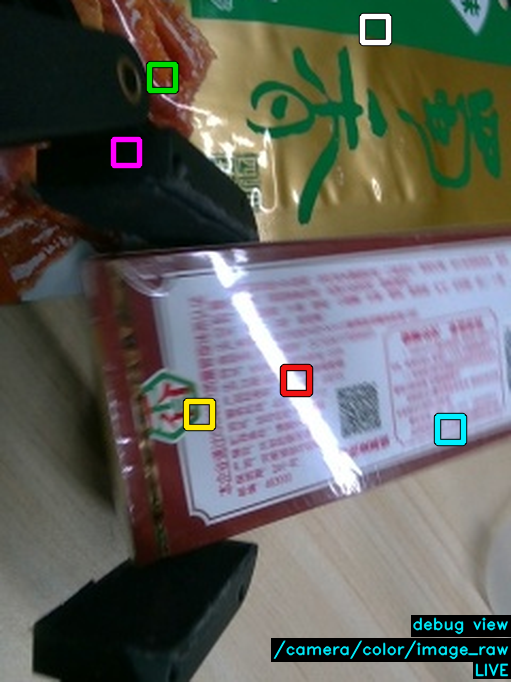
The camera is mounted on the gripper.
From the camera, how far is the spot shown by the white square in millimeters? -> 131 millimeters
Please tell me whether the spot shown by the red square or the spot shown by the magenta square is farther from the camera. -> The spot shown by the red square
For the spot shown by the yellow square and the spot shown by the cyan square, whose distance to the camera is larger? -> The spot shown by the cyan square
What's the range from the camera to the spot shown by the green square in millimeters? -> 106 millimeters
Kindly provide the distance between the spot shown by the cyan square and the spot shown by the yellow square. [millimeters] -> 68 millimeters
